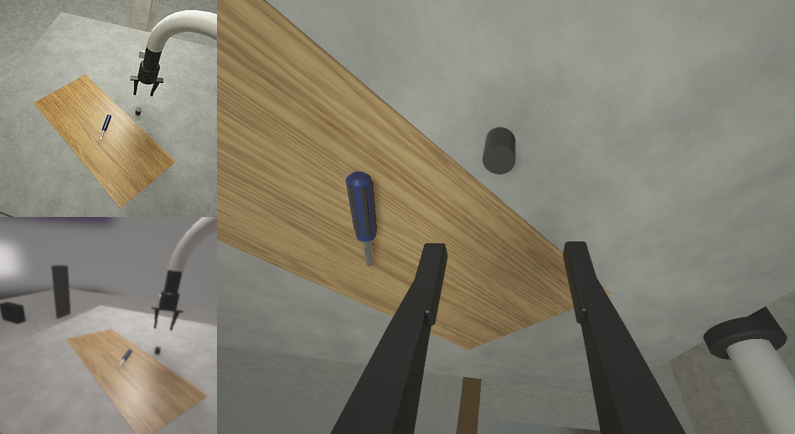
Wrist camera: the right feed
The distance from the camera to the screwdriver at column 362, row 209 is 9 inches.
Measured point to point, the surface at column 406, row 83 and the cap at column 498, row 151 are 3 inches apart.
The distance between the camera and the cap at column 498, row 151 comes out to 7 inches.
Seen from the camera, the surface at column 406, row 83 lies at a depth of 7 inches.
